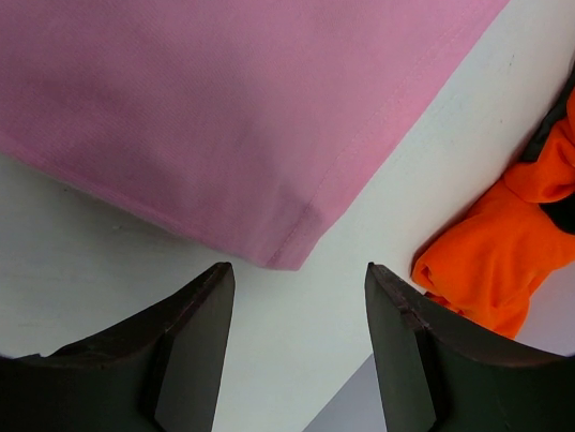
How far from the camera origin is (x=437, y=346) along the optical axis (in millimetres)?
73

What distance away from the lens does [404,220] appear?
250mm

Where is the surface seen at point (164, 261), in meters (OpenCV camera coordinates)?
(-0.042, 0.015, 0.144)

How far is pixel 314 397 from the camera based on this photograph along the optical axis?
35.0 cm

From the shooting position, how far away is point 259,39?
11.4 cm

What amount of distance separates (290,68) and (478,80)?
123 millimetres

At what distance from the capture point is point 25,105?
8.8 centimetres

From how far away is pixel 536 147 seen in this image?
0.294 m

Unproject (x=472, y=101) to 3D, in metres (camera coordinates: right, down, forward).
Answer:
(0.096, -0.059, 0.214)

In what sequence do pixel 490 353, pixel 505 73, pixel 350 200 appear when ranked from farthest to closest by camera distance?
pixel 505 73
pixel 350 200
pixel 490 353

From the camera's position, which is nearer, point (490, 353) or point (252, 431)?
point (490, 353)

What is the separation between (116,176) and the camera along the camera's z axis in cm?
10.9

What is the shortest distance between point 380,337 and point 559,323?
1.133 ft

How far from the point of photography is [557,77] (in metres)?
0.266

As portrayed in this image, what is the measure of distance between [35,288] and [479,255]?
27.0cm

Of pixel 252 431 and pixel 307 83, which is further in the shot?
pixel 252 431

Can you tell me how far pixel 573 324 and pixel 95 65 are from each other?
1.405 feet
